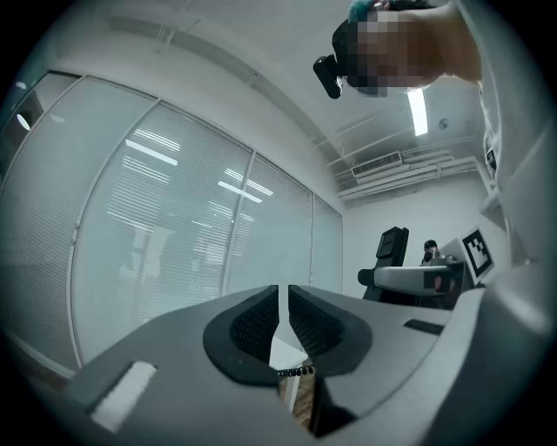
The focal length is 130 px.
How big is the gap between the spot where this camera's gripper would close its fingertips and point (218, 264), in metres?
0.983

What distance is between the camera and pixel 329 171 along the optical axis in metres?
2.539

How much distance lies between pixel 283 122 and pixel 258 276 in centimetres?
217.5

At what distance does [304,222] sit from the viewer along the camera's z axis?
1689mm

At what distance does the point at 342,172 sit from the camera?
2524 mm

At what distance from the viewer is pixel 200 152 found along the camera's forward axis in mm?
947

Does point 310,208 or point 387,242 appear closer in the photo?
point 387,242

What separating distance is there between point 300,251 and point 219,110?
184.4 cm

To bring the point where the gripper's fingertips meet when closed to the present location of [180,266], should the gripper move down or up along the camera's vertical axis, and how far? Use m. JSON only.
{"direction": "down", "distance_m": 0.247}

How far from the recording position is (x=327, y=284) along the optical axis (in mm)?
1827

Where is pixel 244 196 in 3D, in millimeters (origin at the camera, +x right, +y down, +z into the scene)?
(-316, -237, 1180)

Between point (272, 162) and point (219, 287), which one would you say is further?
point (272, 162)

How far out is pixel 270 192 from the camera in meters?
1.395

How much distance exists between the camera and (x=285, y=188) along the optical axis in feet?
5.125

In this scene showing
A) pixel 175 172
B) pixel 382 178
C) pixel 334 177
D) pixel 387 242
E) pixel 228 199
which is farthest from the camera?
pixel 334 177

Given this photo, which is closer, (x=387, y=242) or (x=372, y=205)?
(x=387, y=242)

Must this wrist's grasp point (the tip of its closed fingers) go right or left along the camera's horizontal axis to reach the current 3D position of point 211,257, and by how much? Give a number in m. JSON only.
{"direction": "left", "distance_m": 0.518}

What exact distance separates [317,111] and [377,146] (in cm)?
134.6

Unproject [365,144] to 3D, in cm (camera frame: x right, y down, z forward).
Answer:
(160.1, -144.0, 195.8)

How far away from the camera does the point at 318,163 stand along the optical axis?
7.495ft

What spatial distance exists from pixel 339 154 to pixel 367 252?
193.0cm

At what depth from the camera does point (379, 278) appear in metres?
0.125

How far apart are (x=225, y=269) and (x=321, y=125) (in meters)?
2.422

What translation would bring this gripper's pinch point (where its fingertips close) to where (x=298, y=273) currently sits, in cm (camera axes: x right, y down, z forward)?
(22.2, 54.1, 135.0)

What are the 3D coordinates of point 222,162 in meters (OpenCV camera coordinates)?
(-0.514, -0.540, 1.076)

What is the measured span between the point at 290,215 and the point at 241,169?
739mm

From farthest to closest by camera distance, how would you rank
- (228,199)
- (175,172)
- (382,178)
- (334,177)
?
(334,177) > (382,178) > (228,199) > (175,172)
